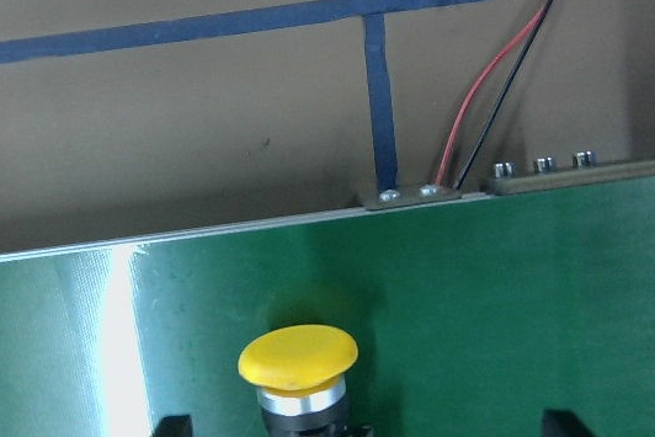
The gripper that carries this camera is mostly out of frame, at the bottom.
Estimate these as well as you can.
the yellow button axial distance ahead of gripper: 3.4 centimetres
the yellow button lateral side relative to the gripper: Left
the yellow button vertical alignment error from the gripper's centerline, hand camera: Up 0.7 centimetres
